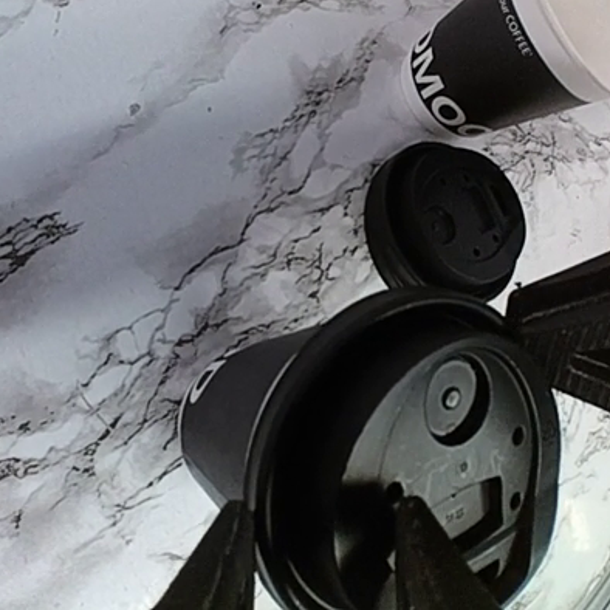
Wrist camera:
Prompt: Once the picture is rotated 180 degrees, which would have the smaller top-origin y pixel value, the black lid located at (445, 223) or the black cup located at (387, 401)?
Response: the black cup

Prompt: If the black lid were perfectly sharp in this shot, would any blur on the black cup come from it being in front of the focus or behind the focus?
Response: in front of the focus

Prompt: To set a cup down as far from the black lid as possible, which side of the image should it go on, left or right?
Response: left

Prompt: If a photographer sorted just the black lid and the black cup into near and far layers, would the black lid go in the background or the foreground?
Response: the background

